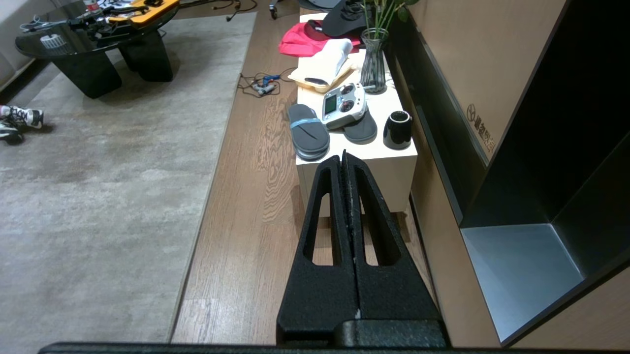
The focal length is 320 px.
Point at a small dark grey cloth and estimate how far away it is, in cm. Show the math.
Location: (360, 131)
Opposite edges: (356, 121), (371, 140)
Apparent size = sqrt((371 - 356)^2 + (140 - 121)^2) = 24 px
Actual size: about 8.1 cm
Distance from the camera = focal length * actual size / apparent size = 320 * 8.1 / 24 = 108.0 cm
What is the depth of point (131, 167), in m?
1.622
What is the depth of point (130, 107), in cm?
198.0
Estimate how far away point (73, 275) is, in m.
1.237
